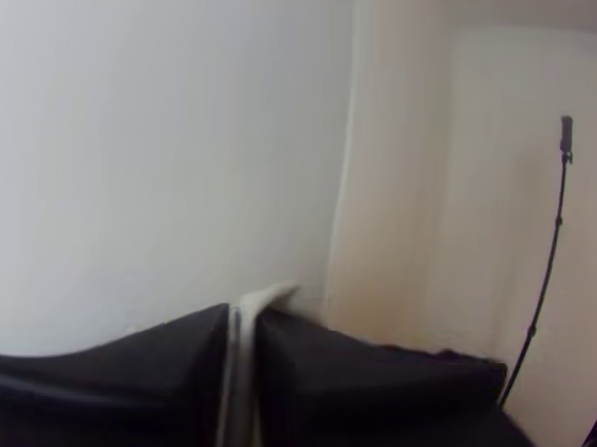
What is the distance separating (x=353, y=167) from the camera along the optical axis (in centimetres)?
87.9

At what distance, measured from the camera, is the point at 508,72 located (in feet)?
4.173

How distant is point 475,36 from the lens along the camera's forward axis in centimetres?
129.0

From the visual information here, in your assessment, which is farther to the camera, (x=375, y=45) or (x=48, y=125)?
(x=375, y=45)

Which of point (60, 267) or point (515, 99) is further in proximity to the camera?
point (515, 99)

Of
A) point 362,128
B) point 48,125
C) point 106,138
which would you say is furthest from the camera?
point 362,128

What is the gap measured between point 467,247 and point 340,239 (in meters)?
0.887

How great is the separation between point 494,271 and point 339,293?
2.932ft

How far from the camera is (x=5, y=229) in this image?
31.0 cm

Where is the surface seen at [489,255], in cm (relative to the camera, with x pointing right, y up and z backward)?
(86.2, -14.1, -141.3)

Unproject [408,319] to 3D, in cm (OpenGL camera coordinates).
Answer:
(50.4, -42.6, -149.4)

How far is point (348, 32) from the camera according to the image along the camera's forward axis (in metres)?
0.793

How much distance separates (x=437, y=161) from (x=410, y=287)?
1.776ft

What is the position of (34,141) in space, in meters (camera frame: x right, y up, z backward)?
(-0.309, 0.100, -0.324)

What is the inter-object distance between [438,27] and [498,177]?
0.680 metres

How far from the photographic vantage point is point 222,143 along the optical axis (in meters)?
0.556

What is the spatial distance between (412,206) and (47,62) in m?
1.195

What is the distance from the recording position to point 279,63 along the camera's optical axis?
62.8 centimetres

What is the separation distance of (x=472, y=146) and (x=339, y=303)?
1001 mm

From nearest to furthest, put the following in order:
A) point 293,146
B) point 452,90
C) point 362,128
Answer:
point 293,146, point 362,128, point 452,90

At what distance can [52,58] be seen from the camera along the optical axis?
319 mm

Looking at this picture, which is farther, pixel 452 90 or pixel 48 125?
pixel 452 90

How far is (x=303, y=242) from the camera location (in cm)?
76.9
